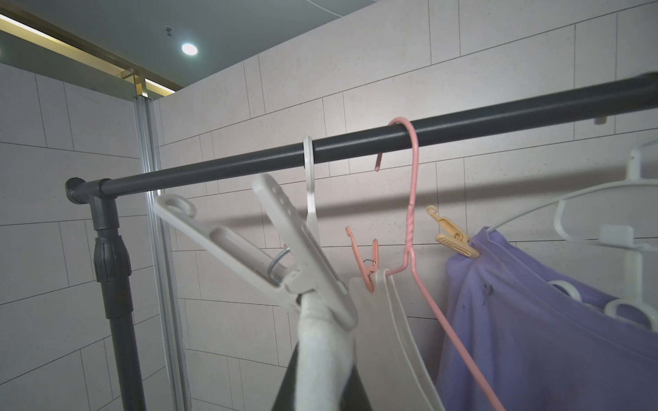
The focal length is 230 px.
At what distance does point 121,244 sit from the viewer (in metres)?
0.288

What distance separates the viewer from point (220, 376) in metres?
0.586

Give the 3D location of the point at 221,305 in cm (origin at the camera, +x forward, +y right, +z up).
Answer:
(56.1, -23.6, -20.0)

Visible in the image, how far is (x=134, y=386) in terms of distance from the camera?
291 mm

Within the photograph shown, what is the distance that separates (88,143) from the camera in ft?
1.626

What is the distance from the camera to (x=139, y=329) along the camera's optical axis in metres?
0.562

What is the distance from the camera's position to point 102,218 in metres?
0.271

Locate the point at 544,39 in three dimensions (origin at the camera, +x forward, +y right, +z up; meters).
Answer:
(0.288, 0.282, 0.208)

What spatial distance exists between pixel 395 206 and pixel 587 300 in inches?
9.15

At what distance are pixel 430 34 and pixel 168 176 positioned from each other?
0.387 meters

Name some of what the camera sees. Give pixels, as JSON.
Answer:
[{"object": "white hanger", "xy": [310, 199]}, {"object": "salmon-pink clothespin", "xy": [368, 264]}, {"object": "pale clothespin", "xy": [306, 258]}]

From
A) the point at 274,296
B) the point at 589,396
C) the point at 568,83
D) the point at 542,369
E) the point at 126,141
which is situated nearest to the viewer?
the point at 274,296

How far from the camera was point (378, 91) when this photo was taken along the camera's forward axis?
0.365m

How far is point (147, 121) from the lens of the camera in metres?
0.559

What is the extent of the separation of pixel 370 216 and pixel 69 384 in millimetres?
654

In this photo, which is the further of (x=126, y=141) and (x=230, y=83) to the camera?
(x=126, y=141)

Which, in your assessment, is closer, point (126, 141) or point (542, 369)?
point (542, 369)

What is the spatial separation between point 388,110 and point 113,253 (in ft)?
1.370
